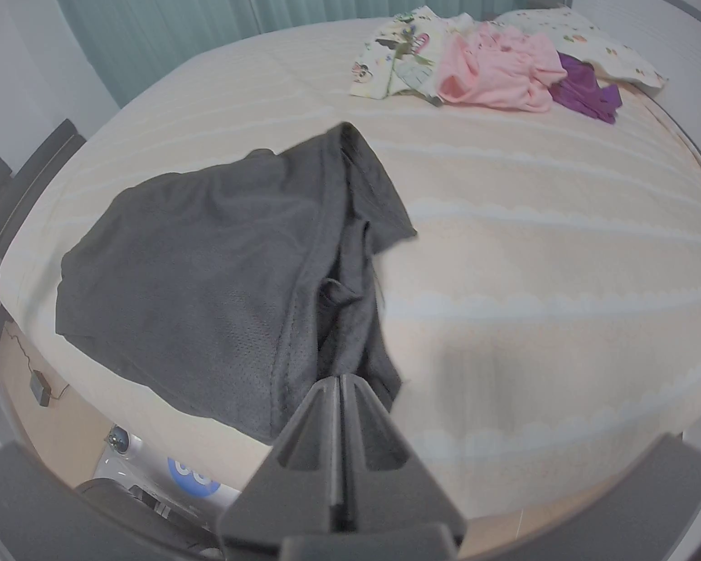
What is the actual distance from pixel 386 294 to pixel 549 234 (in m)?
0.137

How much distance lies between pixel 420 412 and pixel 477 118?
29.6cm

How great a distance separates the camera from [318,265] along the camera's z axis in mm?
121

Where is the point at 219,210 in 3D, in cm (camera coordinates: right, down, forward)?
(-8.7, -4.5, 13.8)

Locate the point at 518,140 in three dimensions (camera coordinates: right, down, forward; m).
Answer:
(0.185, -0.145, 0.197)

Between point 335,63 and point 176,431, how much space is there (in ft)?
1.830

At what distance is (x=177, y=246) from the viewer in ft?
0.415

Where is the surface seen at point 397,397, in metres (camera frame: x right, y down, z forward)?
(0.025, 0.060, 0.116)

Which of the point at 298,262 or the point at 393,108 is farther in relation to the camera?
the point at 393,108

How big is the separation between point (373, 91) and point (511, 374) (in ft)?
1.087

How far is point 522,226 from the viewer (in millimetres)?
153

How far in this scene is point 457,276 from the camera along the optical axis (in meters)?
0.142

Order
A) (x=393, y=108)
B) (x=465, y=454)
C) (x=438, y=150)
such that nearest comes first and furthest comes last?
1. (x=465, y=454)
2. (x=438, y=150)
3. (x=393, y=108)

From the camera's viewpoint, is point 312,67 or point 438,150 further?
point 312,67

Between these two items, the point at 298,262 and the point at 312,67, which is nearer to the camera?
the point at 298,262

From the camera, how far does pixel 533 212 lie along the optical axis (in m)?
0.158

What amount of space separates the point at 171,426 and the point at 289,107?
1.183 ft

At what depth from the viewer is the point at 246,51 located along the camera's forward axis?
54.4 cm

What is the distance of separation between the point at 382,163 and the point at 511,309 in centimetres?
15.3

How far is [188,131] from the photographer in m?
0.275

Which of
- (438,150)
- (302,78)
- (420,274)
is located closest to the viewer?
(420,274)

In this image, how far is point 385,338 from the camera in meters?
0.130

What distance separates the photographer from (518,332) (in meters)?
0.123
